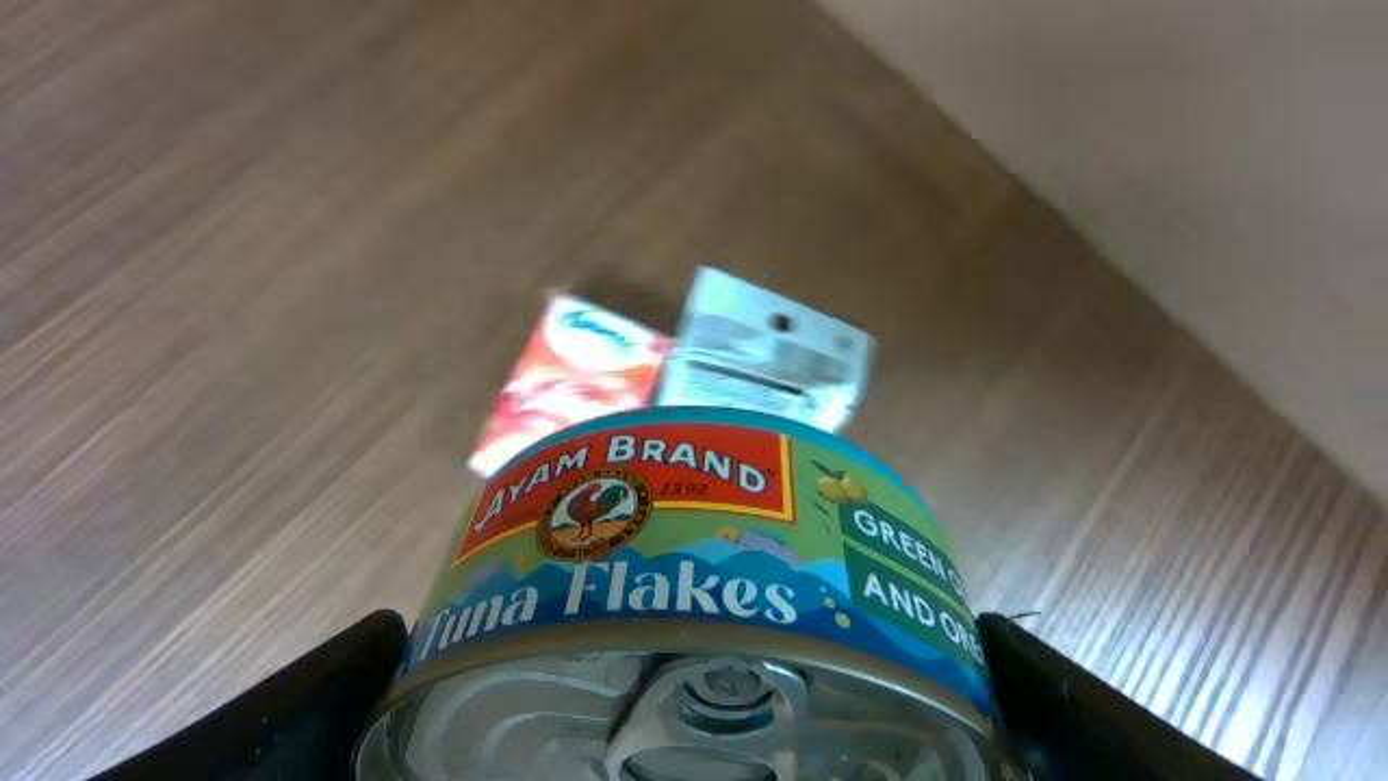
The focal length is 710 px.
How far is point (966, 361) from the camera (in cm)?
32.6
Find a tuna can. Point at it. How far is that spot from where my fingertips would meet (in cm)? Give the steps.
Where the fingertips would meet: at (685, 647), depth ~ 9.5 cm
Tuna can: at (697, 621), depth ~ 6.6 cm
Ahead = object depth - fingertip depth = 6.6 - 9.5 = -2.9 cm
Right of the fingertips ~ 0.1 cm
Down from the fingertips ~ -1.3 cm
Total distance = sqrt(ahead**2 + right**2 + down**2) = sqrt((-2.9)**2 + 0.1**2 + (-1.3)**2) = 3.2 cm
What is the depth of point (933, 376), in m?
0.321
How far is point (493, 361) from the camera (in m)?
0.289
